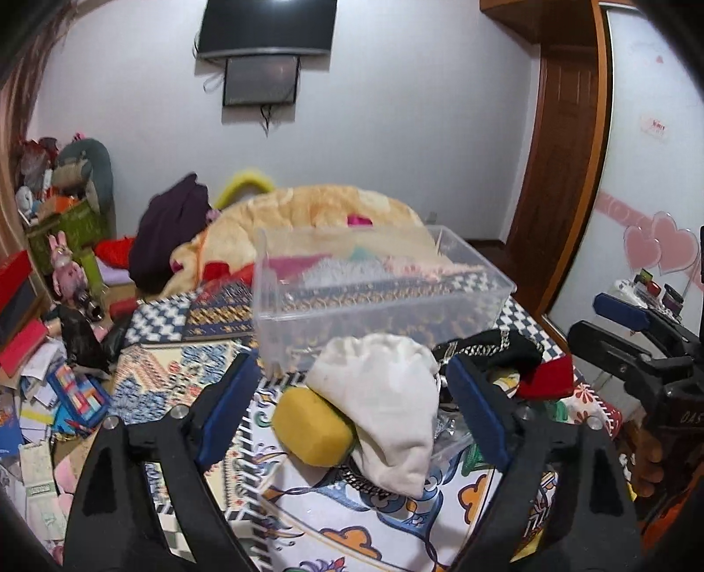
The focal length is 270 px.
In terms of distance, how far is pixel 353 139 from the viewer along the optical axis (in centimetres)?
145.6

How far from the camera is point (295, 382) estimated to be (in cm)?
22.7

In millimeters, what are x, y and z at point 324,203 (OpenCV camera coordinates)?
(-90, -252, 821)

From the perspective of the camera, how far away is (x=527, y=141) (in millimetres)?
1724

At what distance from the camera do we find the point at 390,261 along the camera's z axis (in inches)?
15.03

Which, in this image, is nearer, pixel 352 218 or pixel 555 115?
pixel 352 218

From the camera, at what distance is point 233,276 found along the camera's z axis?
0.462 m

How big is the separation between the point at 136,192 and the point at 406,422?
179.7 centimetres

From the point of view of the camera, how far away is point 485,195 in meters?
1.965

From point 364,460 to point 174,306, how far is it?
294 millimetres

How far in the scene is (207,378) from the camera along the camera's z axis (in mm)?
217

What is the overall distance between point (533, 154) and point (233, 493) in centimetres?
256.0

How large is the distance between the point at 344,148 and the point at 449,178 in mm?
821

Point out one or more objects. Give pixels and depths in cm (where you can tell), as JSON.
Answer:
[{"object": "cream blanket", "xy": [316, 211], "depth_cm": 80.3}, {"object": "yellow sponge", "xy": [315, 434], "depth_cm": 13.8}, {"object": "patterned bedspread", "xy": [352, 519]}, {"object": "white cloth pouch", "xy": [387, 409], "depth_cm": 13.6}]

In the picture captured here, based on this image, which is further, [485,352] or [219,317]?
[219,317]

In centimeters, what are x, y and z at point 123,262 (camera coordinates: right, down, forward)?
(-85.0, -8.1, 73.3)

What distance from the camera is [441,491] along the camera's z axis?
0.146 meters

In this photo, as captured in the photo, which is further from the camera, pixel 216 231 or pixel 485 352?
pixel 216 231
